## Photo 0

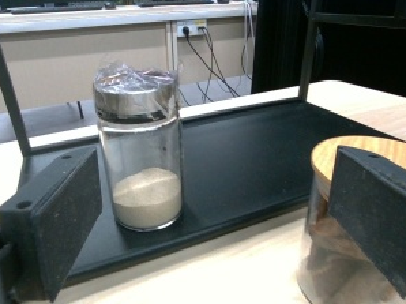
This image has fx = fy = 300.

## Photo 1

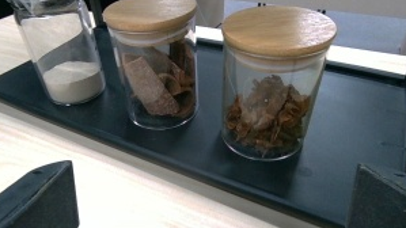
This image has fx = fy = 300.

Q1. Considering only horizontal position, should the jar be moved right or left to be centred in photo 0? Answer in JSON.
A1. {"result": "right"}

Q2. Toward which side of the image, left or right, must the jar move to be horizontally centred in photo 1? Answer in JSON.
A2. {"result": "left"}

